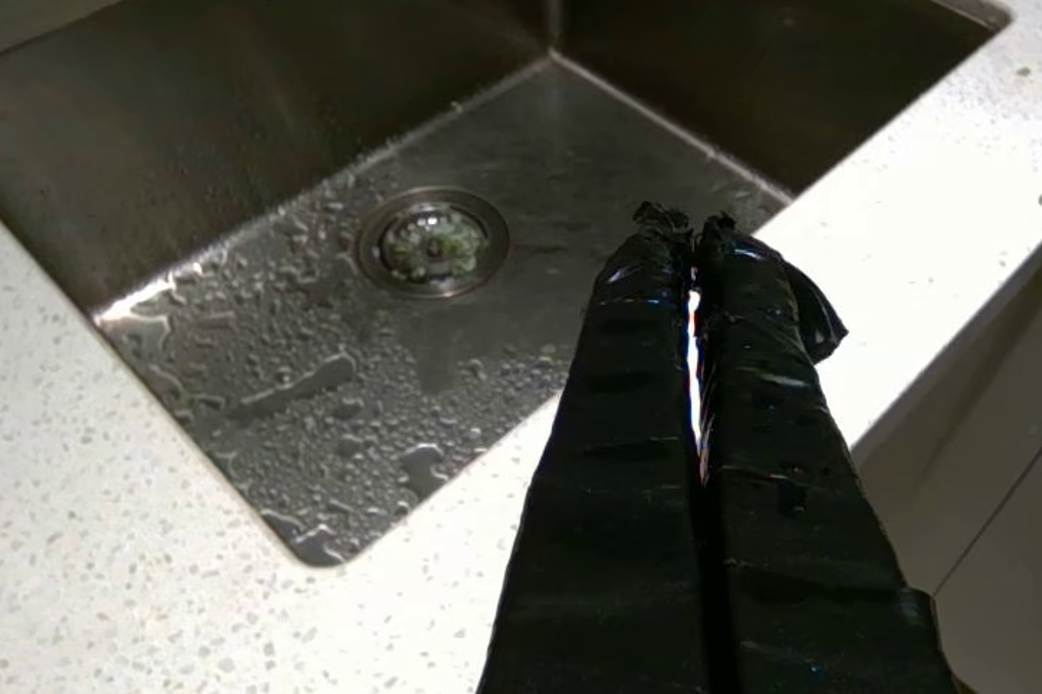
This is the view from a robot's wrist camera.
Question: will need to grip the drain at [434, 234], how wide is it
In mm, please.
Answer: 115 mm

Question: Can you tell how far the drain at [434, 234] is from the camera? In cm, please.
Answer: 71.9 cm

